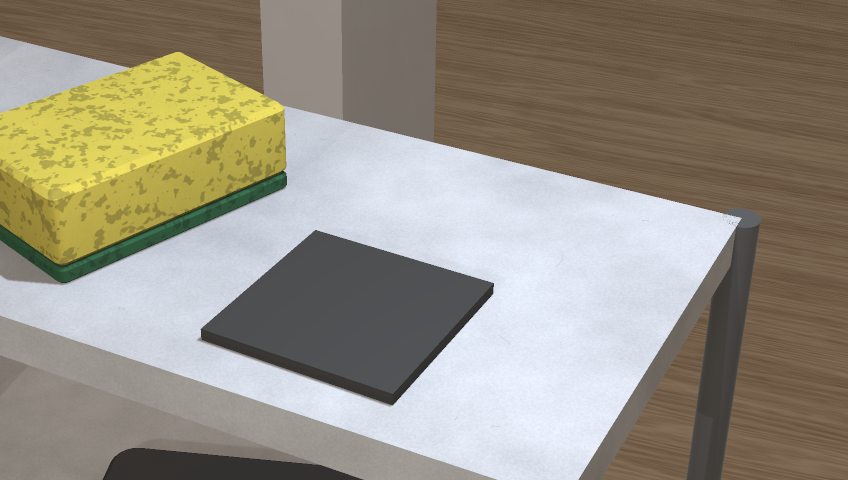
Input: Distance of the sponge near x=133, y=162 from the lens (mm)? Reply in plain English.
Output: I'd say 492mm.
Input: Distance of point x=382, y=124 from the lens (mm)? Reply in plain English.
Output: I'd say 2132mm.
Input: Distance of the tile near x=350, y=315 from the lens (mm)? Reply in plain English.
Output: I'd say 471mm.
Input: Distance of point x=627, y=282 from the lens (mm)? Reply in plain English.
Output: I'd say 497mm.
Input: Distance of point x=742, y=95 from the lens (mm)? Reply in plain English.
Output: I'd say 3031mm.
